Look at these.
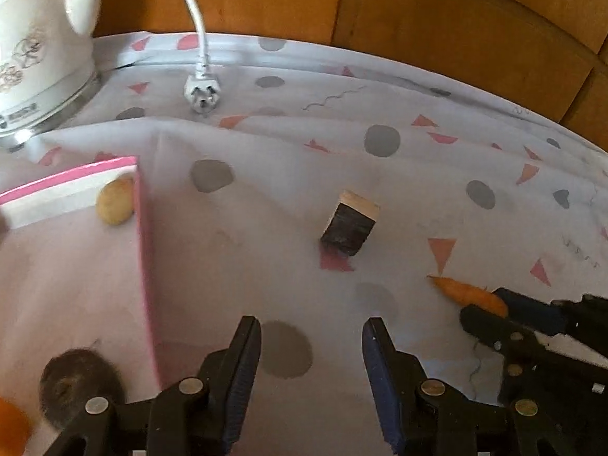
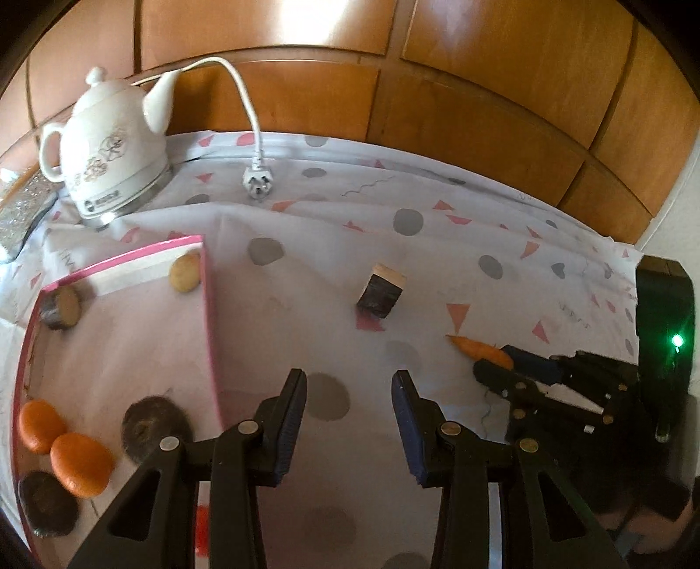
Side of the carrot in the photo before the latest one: right.
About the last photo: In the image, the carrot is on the right.
